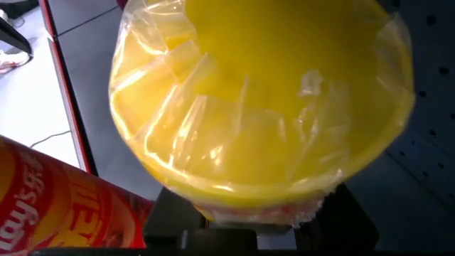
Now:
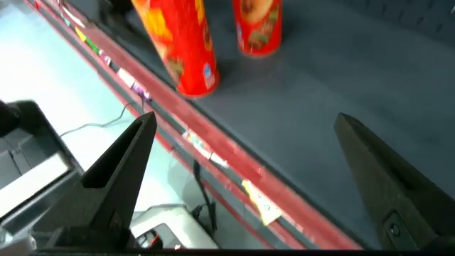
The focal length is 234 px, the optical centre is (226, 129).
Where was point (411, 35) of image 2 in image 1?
out of view
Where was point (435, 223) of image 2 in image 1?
on the gripper
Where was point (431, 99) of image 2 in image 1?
out of view
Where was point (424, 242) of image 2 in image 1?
on the gripper
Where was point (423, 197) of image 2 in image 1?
on the gripper
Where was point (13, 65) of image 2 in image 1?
hidden
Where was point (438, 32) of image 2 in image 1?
out of view
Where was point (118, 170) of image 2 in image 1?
on the gripper
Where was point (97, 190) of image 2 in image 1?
on the gripper
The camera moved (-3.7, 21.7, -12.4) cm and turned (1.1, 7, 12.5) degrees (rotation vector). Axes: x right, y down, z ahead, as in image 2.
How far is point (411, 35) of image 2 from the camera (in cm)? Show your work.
Match in image 1: out of view, so can't triangulate
Depth ≈ 32.3 cm
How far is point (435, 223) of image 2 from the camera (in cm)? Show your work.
Match in image 1: it moves with the camera, so can't triangulate
Depth ≈ 6.4 cm
